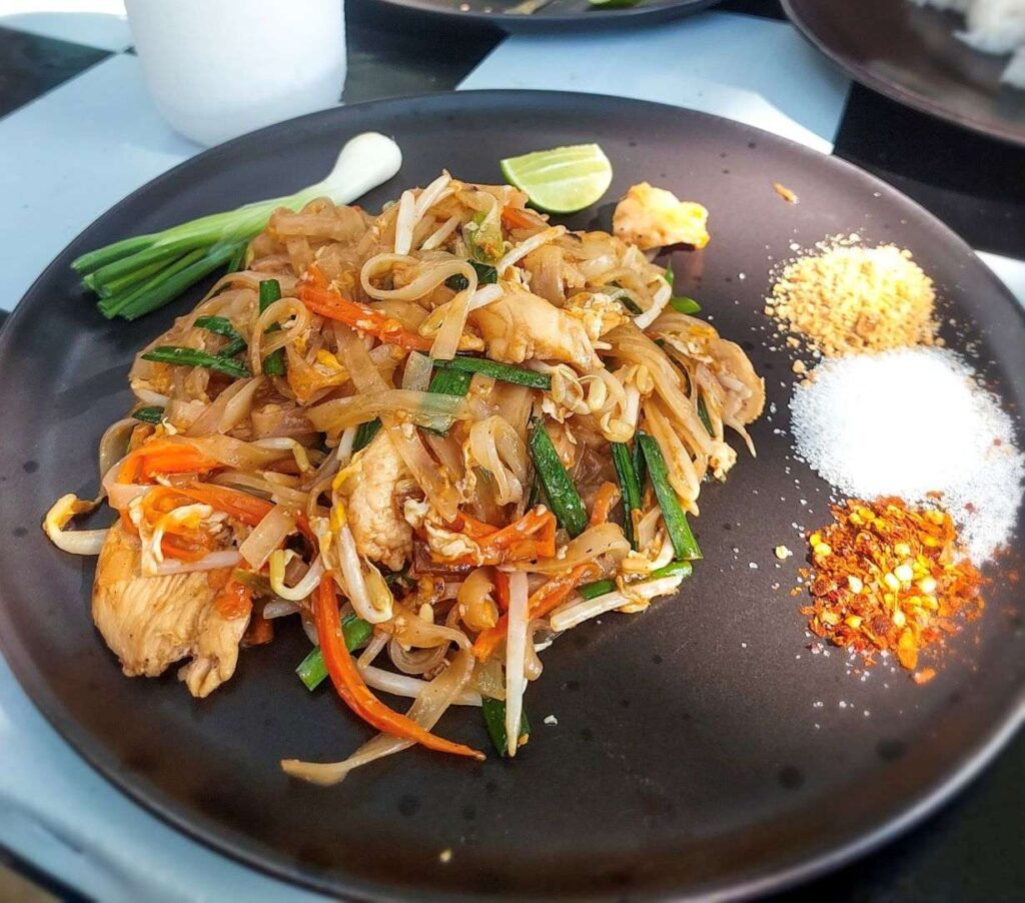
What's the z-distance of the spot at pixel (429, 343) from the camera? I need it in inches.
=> The range from the camera to the spot at pixel (429, 343) is 12.1 inches.
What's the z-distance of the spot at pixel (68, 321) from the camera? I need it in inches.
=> The range from the camera to the spot at pixel (68, 321) is 13.7 inches.
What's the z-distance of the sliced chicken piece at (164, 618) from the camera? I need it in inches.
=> The range from the camera to the sliced chicken piece at (164, 618) is 11.3 inches.
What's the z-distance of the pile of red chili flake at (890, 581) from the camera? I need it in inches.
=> The range from the camera to the pile of red chili flake at (890, 581) is 11.5 inches.
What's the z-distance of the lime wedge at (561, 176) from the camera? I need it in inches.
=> The range from the camera to the lime wedge at (561, 176) is 15.4 inches.
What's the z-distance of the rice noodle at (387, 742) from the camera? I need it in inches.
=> The range from the camera to the rice noodle at (387, 742) is 10.8 inches.
